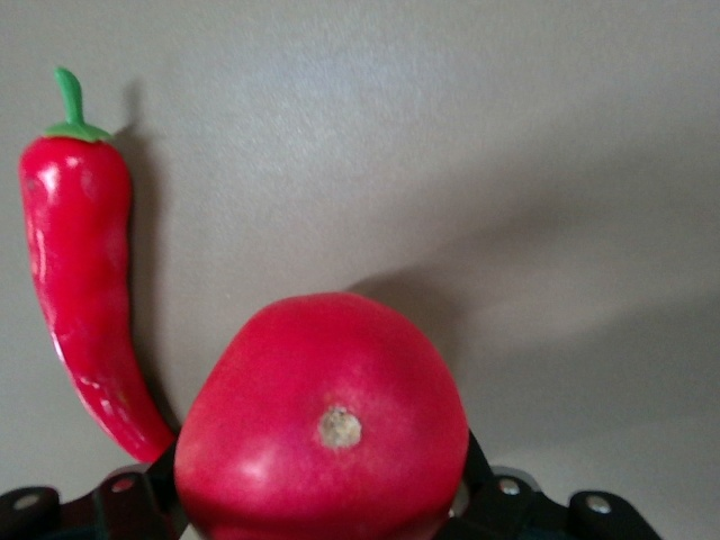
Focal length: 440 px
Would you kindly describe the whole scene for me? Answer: A glossy red pepper with a green stem lies on a plain grey surface, near a round red object with a pale spot on it. Black gripper parts show along the bottom edge, and soft shadows fall across the surface.
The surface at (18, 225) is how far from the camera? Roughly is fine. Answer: 187 mm.
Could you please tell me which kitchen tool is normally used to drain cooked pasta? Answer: A colander
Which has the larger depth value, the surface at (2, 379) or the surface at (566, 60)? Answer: The surface at (2, 379).
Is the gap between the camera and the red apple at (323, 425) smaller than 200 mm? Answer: Yes.
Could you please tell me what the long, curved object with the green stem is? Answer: A red chili pepper
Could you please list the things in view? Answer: Red pepper, round red tomato-like object, black gripper, grey surface
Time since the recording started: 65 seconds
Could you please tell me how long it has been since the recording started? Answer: It has been 65 seconds since the recording started.
